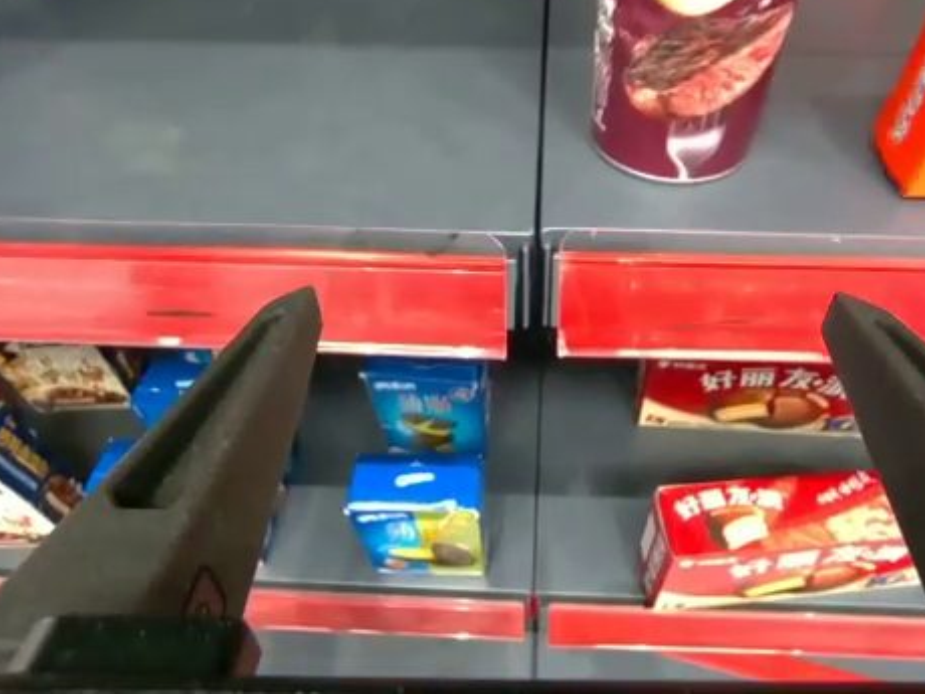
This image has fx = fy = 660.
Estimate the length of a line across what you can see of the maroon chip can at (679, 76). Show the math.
Physical size ≈ 6.3 cm
Edge pixels: (596, 76), (771, 76)
Size in pixels = 771 − 596 = 175 px
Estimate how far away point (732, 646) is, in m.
0.559
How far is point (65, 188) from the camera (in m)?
0.265
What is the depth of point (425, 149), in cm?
27.7
